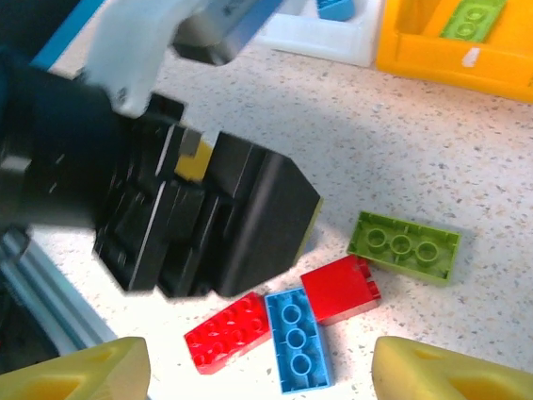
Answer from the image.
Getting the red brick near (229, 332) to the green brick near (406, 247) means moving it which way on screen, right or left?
right
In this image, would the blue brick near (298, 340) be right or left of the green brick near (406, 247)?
left
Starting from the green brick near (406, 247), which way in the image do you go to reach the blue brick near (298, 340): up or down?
down
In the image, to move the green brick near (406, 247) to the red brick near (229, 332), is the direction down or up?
down
